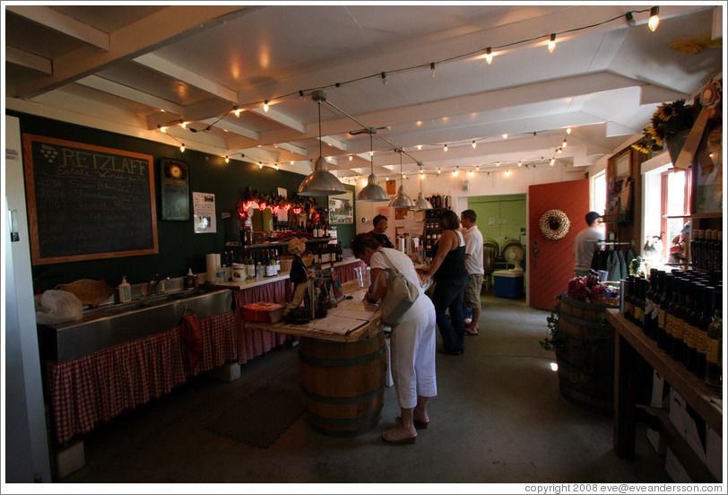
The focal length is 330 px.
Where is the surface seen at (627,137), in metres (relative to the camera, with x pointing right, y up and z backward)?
(3.48, 1.45, -4.31)

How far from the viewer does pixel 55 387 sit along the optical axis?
7.48ft

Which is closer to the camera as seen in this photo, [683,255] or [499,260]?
[683,255]

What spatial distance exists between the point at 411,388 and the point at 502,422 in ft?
3.07

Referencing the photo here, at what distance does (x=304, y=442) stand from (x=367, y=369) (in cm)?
74

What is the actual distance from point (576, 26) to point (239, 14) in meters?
2.11

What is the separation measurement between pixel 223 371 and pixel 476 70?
13.1 ft

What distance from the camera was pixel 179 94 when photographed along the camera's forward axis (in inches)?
129

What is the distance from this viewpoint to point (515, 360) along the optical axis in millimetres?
3924

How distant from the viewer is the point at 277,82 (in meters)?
3.13

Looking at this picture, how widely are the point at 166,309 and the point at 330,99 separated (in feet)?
8.94

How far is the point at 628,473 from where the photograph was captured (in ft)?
6.93

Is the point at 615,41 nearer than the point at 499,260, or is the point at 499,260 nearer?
the point at 615,41

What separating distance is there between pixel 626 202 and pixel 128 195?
5.96 m

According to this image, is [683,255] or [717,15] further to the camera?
[683,255]

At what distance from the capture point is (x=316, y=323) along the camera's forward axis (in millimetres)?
2381

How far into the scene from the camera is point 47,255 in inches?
113

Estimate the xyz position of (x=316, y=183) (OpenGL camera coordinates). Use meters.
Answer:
(-0.47, 0.63, -3.18)

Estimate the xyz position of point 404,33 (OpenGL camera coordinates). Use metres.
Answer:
(0.31, 1.62, -2.46)

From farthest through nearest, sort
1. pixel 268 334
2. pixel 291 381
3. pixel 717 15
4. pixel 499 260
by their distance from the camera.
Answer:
pixel 499 260, pixel 268 334, pixel 291 381, pixel 717 15

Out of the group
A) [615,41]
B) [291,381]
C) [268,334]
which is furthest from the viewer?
[268,334]

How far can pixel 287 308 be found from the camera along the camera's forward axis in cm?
250

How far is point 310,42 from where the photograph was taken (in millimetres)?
2523
